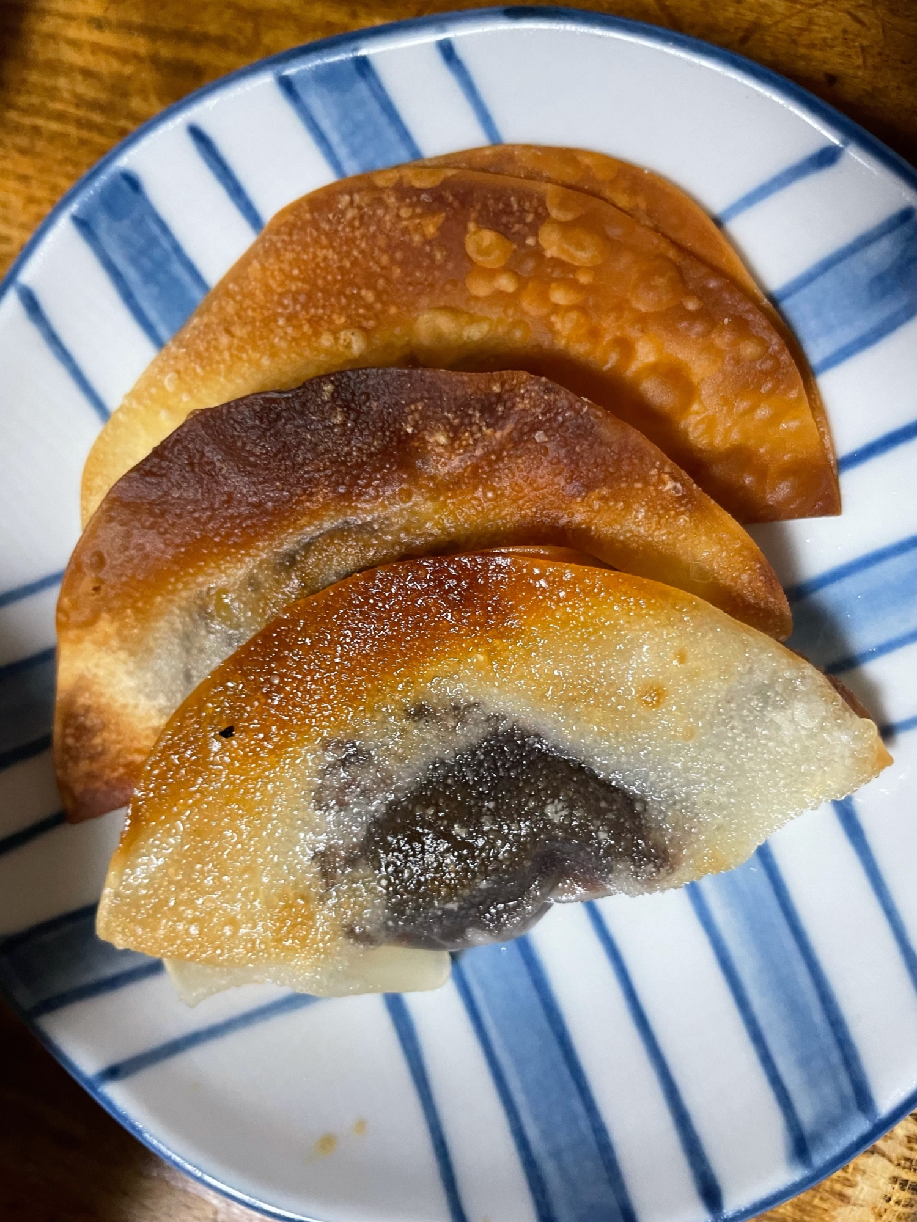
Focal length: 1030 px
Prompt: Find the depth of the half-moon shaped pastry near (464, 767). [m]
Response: The camera is 0.118 m from the half-moon shaped pastry near (464, 767).

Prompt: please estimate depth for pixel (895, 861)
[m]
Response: Somewhere near 0.127 m.

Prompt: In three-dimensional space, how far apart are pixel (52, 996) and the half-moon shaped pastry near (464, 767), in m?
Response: Roughly 0.064 m.

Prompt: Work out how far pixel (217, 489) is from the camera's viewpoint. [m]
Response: Pixel (217, 489) sits about 0.115 m away.

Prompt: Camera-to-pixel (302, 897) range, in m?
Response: The depth is 0.121 m.

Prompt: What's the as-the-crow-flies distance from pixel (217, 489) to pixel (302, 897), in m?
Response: I'd say 0.048 m.

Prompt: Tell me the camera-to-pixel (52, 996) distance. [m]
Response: It's about 0.133 m away.

